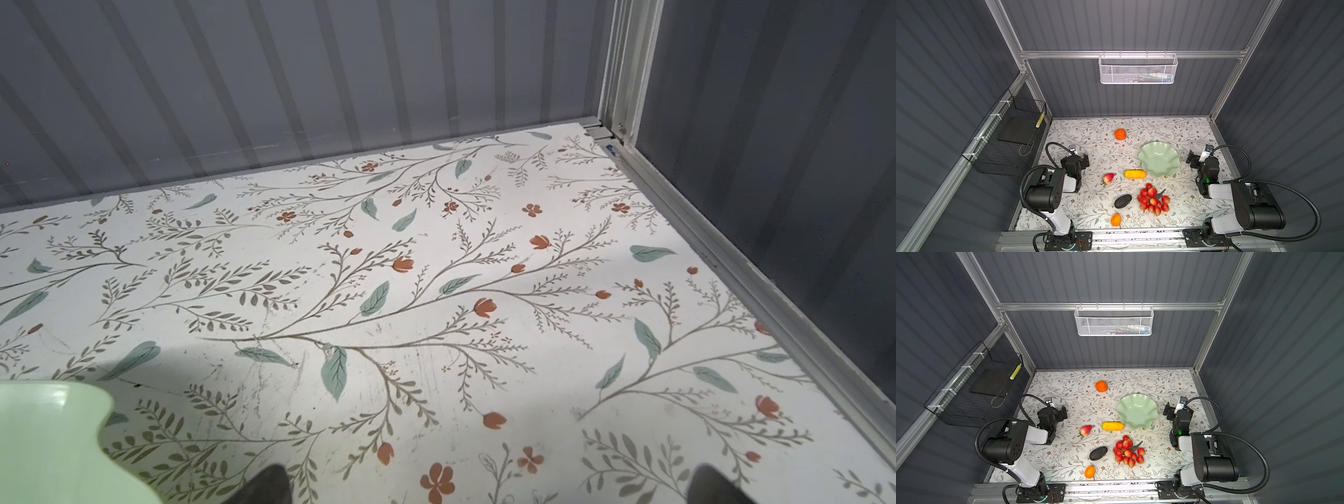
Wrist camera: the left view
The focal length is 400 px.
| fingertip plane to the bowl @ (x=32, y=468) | 46mm. |
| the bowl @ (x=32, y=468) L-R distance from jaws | Left 179mm. |
